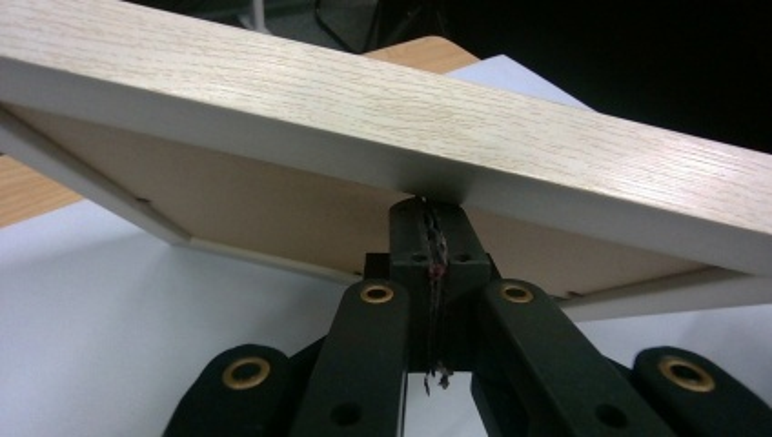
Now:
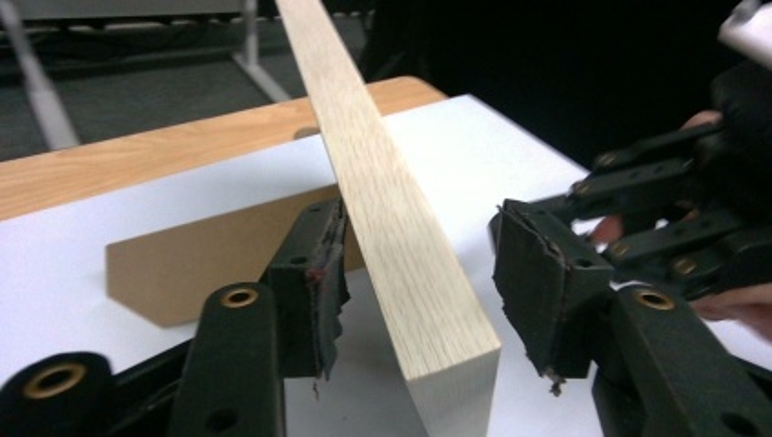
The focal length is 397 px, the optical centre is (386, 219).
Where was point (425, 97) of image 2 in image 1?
[457, 58]
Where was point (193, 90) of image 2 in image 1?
hidden
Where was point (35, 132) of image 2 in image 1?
hidden
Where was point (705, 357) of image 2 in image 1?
on the gripper
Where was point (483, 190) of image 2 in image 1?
hidden
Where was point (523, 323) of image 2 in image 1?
on the gripper
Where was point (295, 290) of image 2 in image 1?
on the gripper
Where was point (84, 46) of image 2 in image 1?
hidden
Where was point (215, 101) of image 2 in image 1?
hidden
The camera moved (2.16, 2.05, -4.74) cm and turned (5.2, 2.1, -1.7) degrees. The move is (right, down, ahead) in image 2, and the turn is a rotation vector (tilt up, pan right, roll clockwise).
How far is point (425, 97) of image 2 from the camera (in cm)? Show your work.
Same point in image 1: (457, 58)
Lens distortion: small
Corrected for the turn = (457, 58) rotated by (-5.2, -2.1, 1.7) degrees = (444, 101)
Parallax in x = 444 - 425 = 19 px
Pixels from centre = 444 - 386 = 58 px
Depth = (focal length * move right - pixels from centre * move ahead) / parallax = (397 * 2.16 - 58 * (-4.74)) / 19 = (857.52 - (-274.92)) / 19 = 1132.44 / 19 = 59.6 cm
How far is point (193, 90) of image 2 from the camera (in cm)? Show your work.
Same point in image 1: hidden, so can't triangulate
Depth: about 154.8 cm
